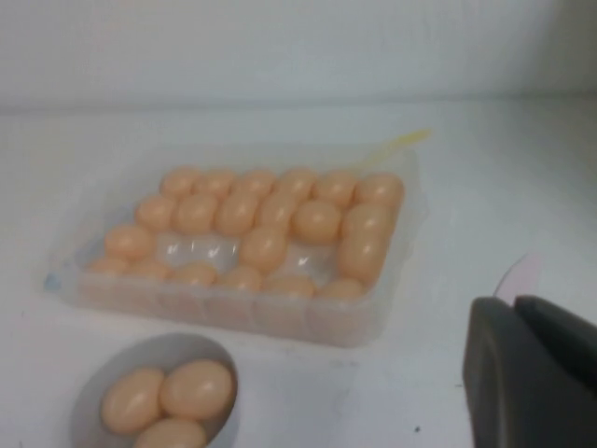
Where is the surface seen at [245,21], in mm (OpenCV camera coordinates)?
(-56, -257, 699)

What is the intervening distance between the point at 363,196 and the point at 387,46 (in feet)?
0.79

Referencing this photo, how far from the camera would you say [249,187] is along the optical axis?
0.57 metres

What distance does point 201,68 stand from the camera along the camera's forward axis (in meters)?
0.77

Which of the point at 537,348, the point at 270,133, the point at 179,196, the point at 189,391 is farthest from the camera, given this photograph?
the point at 270,133

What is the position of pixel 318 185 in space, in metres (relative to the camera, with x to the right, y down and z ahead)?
(0.027, -0.044, 0.546)

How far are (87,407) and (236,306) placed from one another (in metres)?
0.13

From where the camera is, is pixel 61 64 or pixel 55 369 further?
pixel 61 64

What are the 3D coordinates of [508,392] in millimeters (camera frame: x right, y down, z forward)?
(30, 22, 78)

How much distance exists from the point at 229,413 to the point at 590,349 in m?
0.34

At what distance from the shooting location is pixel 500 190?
53.6 centimetres

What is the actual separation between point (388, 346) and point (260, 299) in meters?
0.10

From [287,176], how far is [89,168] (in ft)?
1.17

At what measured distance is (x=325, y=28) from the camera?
0.67 m

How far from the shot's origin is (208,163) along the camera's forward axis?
650 millimetres

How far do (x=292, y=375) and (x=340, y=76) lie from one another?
0.42 m

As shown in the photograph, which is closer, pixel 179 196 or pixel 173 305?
pixel 173 305

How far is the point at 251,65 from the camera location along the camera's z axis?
74.2 cm

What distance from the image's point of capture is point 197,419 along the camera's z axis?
38.6cm

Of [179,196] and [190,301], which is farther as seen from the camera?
[179,196]

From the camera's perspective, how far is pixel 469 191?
0.55m

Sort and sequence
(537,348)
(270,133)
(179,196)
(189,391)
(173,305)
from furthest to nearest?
(270,133) → (179,196) → (173,305) → (189,391) → (537,348)

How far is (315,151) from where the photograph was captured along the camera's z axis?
0.59 m
